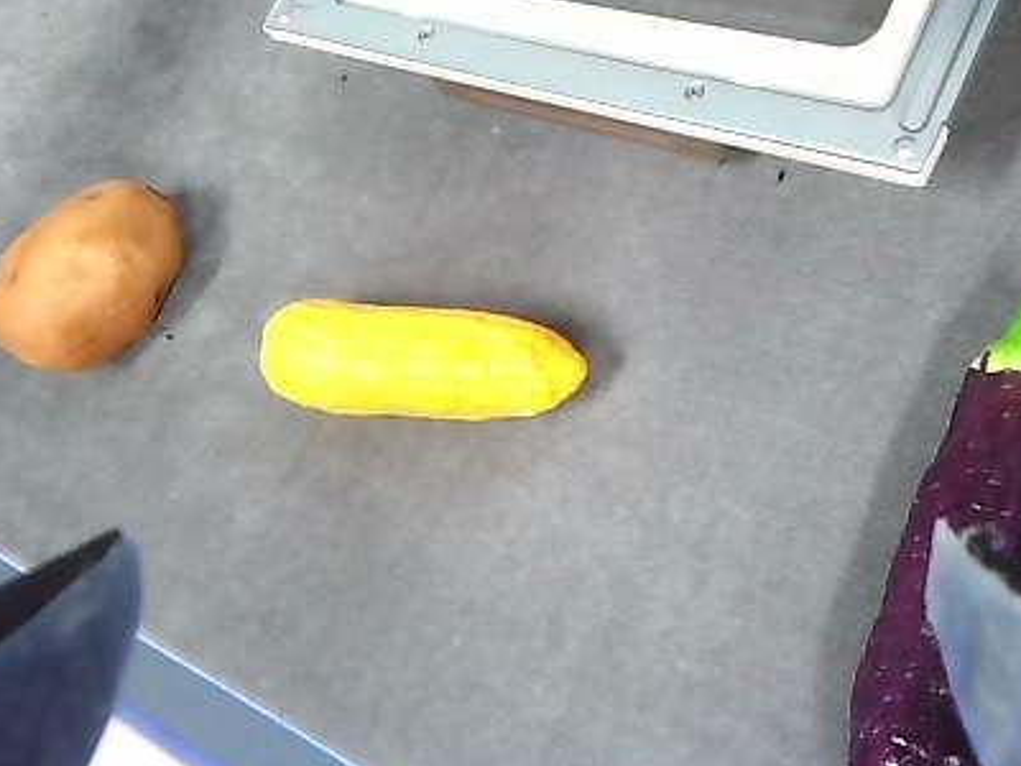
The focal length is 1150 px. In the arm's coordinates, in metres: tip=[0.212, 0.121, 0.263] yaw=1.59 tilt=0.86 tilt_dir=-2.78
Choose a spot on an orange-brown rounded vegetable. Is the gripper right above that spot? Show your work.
Orange-brown rounded vegetable: at (80, 287)
Where the gripper would land: (840, 739)
Gap right in the picture ≈ -0.292 m
Gap up in the picture ≈ 0.186 m
Picture right, in the arm's axes = (cos(yaw), sin(yaw)) = (cos(1.59), sin(1.59)) = (-0.019, 1.000)
Picture up, in the arm's axes = (-sin(yaw), cos(yaw)) = (-1.000, -0.019)
Move = gap right × picture right + gap up × picture up = -0.292 × (-0.019, 1.000) + 0.186 × (-1.000, -0.019) = (-0.180, -0.296) m
New position = tip + move = (0.212, 0.121) + (-0.180, -0.296) = (0.032, -0.175) m
Distance to move = √((-0.180)² + (-0.296)²) = 0.346 m
Lined up (within 0.02 m)? 0.346 ≥ 0.02, so no
